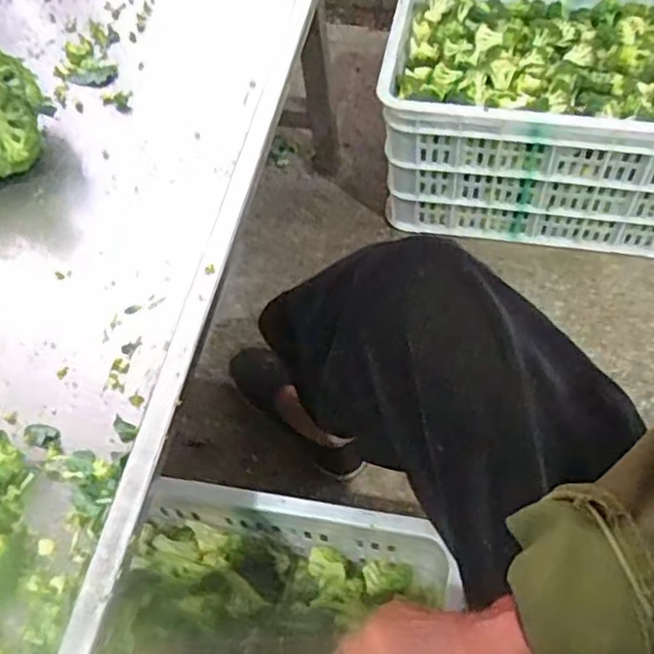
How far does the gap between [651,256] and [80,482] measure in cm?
92.8

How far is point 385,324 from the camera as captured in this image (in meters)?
0.515

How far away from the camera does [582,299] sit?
41.01 inches

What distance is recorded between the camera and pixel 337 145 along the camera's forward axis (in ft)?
4.130

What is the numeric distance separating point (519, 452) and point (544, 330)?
0.308ft

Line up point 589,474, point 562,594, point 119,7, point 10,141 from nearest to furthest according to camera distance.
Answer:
1. point 562,594
2. point 589,474
3. point 10,141
4. point 119,7

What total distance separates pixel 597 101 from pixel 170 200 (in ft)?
2.124

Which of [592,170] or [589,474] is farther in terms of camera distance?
[592,170]

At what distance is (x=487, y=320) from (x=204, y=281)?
24.0cm

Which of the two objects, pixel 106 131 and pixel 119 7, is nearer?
pixel 106 131

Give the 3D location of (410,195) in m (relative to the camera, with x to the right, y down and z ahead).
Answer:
(0.142, -0.215, 1.103)

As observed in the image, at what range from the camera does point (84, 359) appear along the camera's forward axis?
1.971 feet

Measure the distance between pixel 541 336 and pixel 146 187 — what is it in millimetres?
432

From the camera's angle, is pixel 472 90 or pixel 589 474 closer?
pixel 589 474

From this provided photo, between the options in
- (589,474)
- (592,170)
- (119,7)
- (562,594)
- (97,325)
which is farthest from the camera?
(592,170)

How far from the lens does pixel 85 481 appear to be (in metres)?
0.538

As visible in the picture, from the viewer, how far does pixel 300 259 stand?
1172 millimetres

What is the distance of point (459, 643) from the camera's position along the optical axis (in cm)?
41.1

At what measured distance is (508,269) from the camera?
110.9cm

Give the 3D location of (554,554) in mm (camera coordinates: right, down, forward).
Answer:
(144, 144, 403)

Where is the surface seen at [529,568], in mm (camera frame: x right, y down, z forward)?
(131, 155, 410)

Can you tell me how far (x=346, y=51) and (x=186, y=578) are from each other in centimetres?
114.8

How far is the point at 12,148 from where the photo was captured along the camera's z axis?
692mm
